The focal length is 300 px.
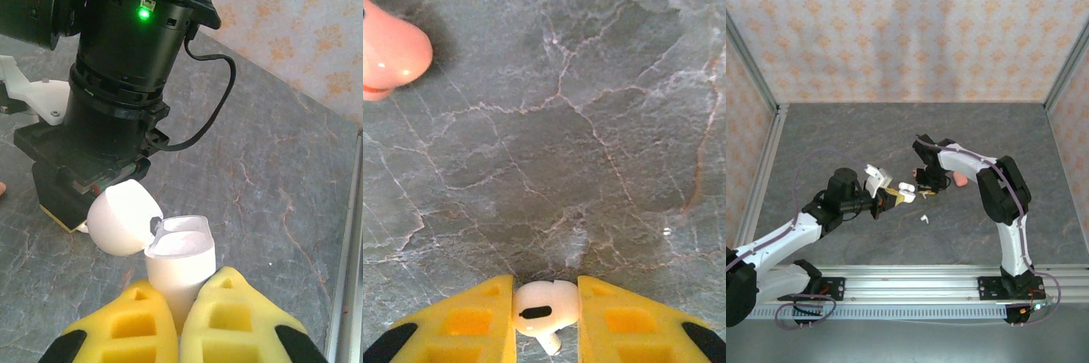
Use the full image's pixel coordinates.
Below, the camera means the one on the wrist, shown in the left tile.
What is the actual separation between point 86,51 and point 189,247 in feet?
0.42

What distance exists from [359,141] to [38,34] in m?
0.60

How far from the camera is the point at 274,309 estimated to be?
0.07 metres

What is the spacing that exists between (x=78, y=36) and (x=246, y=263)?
42.8 cm

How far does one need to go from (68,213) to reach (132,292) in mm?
160

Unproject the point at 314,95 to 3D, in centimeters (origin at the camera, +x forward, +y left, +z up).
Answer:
(65.9, -29.4, 19.0)

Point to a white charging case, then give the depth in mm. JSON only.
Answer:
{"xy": [182, 268], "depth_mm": 80}

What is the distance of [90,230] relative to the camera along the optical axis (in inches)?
3.40

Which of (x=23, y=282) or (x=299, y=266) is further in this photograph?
(x=299, y=266)

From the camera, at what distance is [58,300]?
231 mm

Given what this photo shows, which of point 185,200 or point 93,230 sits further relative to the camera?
point 185,200

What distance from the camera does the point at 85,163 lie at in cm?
19.2

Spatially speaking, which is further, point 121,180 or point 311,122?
point 311,122

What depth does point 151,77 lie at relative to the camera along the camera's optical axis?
0.550 ft

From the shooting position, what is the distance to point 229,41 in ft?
2.22

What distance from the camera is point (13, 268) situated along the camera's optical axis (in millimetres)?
235

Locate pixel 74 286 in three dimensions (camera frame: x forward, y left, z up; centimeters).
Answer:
(24.2, 8.8, -8.6)

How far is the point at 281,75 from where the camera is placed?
0.67 m
